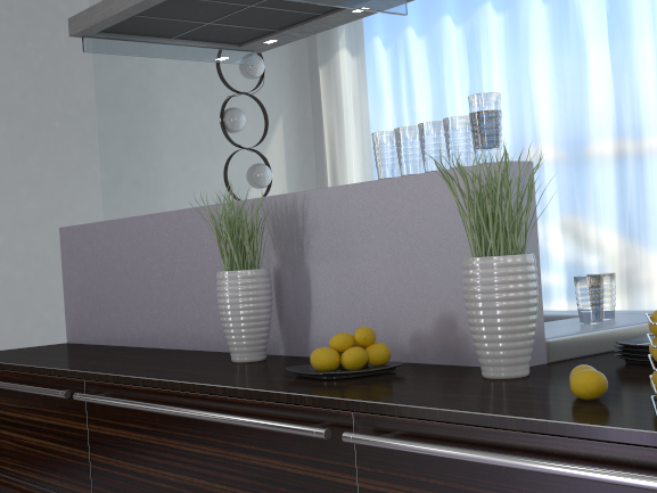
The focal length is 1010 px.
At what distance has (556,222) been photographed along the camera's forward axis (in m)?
5.66

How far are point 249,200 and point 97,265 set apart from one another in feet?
3.22

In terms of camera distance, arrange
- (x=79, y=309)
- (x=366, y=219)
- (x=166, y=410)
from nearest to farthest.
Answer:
(x=166, y=410) → (x=366, y=219) → (x=79, y=309)

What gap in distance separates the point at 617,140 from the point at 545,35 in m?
0.74

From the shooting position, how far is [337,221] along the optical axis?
260cm

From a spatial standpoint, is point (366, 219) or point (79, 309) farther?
point (79, 309)

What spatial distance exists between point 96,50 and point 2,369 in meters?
1.37

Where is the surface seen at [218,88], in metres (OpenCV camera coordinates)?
(-0.75, -1.08, 6.87)

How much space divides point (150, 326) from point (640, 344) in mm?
1774

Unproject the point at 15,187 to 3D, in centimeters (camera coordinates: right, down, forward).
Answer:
(-157, -30, 500)

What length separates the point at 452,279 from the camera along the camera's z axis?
2.31m

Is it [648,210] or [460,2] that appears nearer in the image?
[648,210]

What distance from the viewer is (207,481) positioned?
2.26m

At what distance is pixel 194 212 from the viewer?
3122 millimetres

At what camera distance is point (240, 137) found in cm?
697

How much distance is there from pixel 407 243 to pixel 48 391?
1114mm

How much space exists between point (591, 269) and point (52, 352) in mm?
3194

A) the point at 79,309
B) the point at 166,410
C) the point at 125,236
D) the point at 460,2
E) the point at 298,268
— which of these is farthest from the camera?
the point at 460,2

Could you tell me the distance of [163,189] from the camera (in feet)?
21.5

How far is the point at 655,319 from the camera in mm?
1584

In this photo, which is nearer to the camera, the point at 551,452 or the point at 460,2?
the point at 551,452

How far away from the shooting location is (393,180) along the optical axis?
2.44 m

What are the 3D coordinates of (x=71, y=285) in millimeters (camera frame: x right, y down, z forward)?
(-980, 147, 3805)
